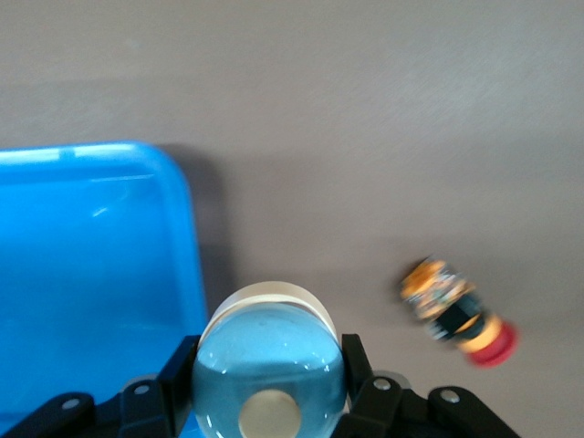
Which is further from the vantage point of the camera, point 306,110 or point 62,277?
point 62,277

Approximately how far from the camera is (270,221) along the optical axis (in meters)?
0.253

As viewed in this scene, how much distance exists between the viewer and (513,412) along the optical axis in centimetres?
28.5

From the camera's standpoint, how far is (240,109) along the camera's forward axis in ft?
0.773

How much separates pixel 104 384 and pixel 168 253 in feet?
0.430

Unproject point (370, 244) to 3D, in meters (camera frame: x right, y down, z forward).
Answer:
(0.055, 0.017, 0.255)

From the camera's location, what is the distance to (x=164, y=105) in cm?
23.6

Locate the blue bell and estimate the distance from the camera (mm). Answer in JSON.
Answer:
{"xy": [270, 362], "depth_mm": 117}

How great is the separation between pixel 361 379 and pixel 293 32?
0.670 feet

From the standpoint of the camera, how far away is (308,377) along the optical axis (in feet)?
0.385

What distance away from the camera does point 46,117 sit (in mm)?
240

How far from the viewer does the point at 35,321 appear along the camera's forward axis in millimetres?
275

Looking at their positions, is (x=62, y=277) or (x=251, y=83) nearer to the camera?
(x=251, y=83)

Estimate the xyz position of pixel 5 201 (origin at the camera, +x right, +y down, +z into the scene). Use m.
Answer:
(-0.208, -0.014, 0.251)

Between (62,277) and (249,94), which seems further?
(62,277)

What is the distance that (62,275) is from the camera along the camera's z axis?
26.5cm

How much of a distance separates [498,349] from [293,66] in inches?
9.12
